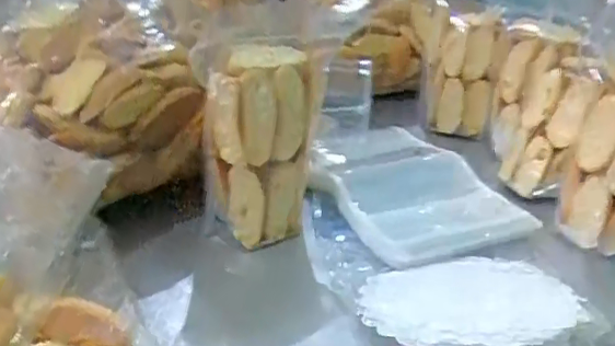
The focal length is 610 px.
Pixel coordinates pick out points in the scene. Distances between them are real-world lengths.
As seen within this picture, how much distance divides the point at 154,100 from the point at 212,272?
0.626 feet

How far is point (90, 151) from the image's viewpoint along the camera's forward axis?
0.579 meters

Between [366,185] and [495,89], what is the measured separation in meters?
0.349

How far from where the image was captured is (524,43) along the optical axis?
2.883ft

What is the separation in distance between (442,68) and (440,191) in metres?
0.219

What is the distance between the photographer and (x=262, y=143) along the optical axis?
1.991 feet

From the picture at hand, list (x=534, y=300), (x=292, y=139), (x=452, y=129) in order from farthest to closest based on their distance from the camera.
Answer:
(x=452, y=129) > (x=292, y=139) > (x=534, y=300)

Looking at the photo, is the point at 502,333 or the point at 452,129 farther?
the point at 452,129

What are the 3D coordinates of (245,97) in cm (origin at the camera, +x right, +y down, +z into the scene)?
(-5.7, -6.9, 56.6)

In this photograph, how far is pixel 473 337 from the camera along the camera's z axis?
1.704 feet

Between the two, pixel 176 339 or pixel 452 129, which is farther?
pixel 452 129

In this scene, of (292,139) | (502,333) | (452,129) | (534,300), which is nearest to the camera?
(502,333)

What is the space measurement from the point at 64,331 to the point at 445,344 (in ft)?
1.042

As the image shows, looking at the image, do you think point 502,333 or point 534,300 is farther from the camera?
point 534,300

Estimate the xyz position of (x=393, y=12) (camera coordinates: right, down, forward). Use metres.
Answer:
(0.130, -0.243, 0.924)

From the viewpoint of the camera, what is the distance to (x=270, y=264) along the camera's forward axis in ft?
2.156

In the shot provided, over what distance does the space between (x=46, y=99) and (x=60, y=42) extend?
0.211 ft

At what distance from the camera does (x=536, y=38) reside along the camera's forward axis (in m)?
0.869

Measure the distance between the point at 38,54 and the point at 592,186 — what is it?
0.613m

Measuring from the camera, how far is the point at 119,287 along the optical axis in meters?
0.476

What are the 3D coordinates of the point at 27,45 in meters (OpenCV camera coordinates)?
(-0.286, -0.130, 0.624)

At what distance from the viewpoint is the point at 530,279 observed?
2.029 ft

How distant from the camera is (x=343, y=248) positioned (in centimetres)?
68.8
